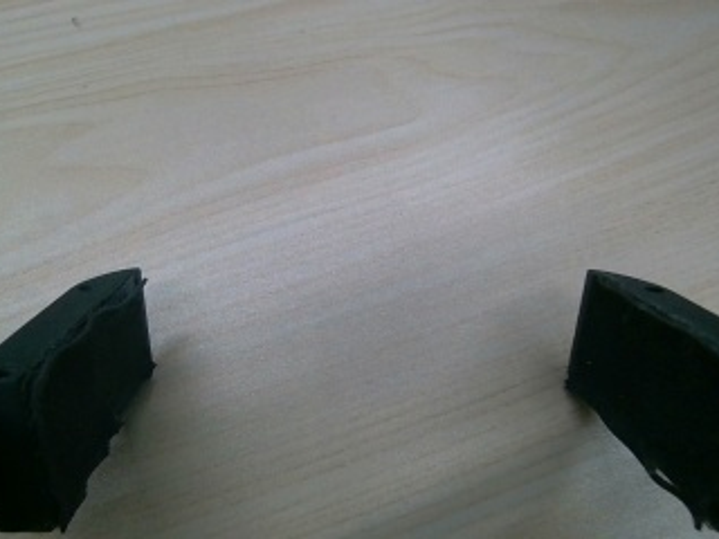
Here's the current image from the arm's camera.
[request] How far does the camera sit from pixel x=679, y=286?
[reply] 11.5 centimetres.
[request] What's the distance from my viewpoint to pixel x=558, y=263?
[reply] 11.6 centimetres.
[request] Is pixel x=266, y=313 in excess of 4.2 centimetres from the lens?
[reply] Yep.
[request] How far is pixel x=93, y=434 from where the picture was taken?
[reply] 6.8 centimetres.
[request] What is the depth value of pixel x=239, y=37?
[reply] 14.5 centimetres.
[request] When you look at this picture and think about how far things are from the camera, which would you say is nearer, pixel x=562, y=140 or pixel x=657, y=501?
[reply] Pixel x=657, y=501.
